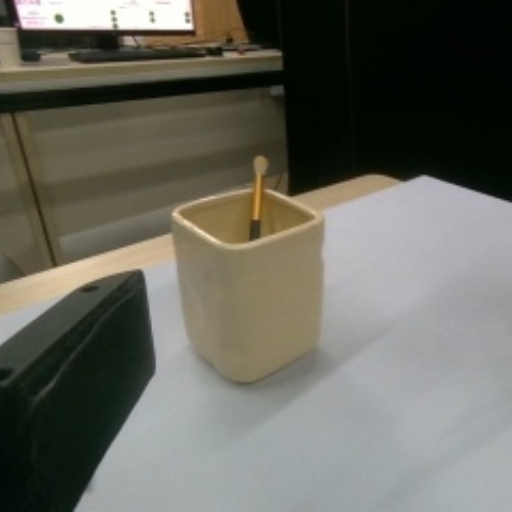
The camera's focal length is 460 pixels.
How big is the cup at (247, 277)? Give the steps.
Physical size ≈ 13.6 cm
Edges: (247, 190), (247, 380)
Size in pixels = 380 - 190 = 190 px
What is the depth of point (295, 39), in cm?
136.5
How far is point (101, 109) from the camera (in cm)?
137.2
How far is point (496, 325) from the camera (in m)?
0.388
